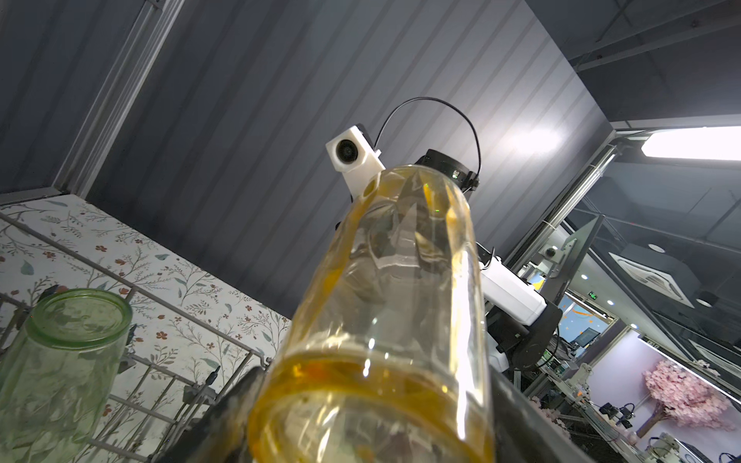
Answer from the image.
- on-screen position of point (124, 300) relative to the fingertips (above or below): above
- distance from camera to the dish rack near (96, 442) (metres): 0.28
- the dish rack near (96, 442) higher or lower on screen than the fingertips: lower
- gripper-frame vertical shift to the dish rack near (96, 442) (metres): down: 0.23
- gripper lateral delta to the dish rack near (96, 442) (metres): left: 0.30
